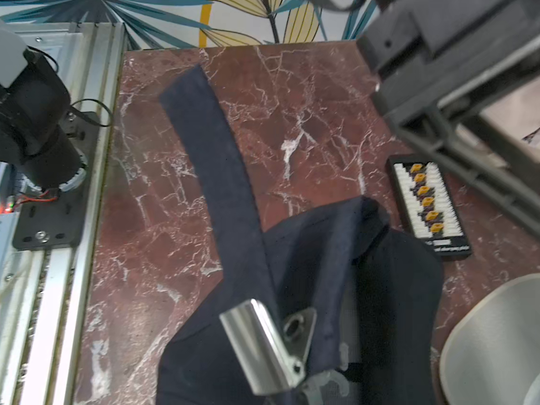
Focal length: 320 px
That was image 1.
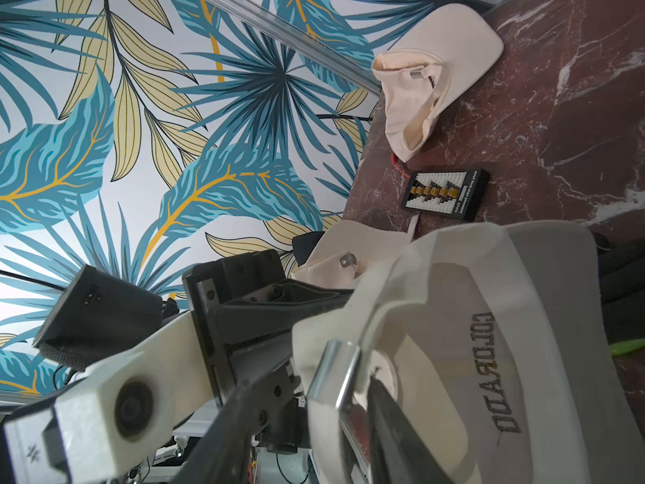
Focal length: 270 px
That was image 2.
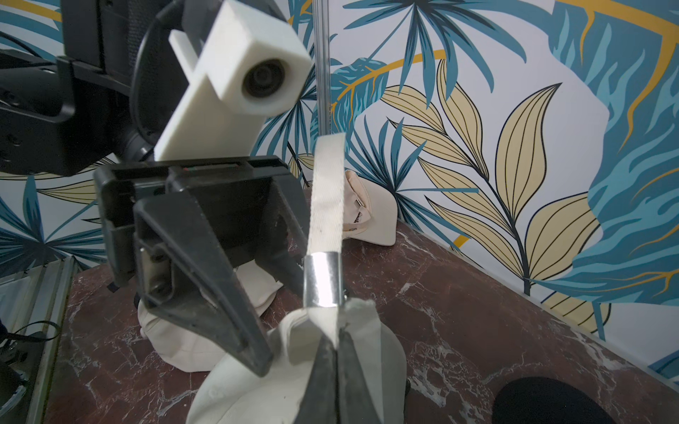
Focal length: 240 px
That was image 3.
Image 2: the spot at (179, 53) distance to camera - 24.7 in
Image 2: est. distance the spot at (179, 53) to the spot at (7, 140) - 16.0 in
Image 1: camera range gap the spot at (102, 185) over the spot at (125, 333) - 3.9 in
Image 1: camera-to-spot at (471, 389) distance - 11.8 in
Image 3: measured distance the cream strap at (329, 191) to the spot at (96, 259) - 30.4 in
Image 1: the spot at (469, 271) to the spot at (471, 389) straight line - 5.0 in
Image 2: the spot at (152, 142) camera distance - 24.9 in
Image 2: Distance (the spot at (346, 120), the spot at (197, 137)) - 16.6 in
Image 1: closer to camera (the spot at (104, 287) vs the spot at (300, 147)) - the spot at (104, 287)
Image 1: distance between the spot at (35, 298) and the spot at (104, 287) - 2.8 in
